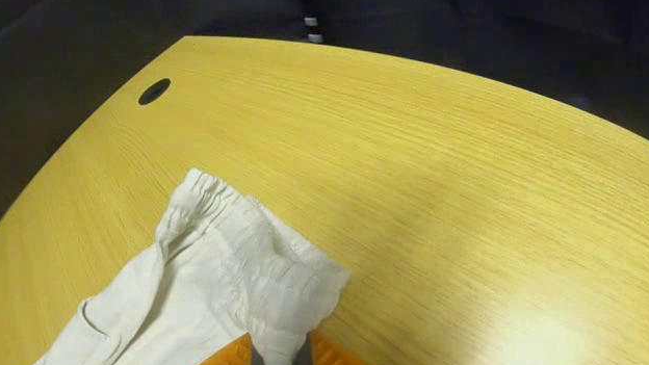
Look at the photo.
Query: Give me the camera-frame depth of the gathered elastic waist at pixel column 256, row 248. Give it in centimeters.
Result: 18cm
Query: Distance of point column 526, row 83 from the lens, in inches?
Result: 18in
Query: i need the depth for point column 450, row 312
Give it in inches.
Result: 6in
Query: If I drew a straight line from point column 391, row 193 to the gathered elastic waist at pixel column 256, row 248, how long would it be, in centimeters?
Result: 9cm
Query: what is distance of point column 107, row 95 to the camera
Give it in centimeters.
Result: 47cm
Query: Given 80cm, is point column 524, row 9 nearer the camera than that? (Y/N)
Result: Y
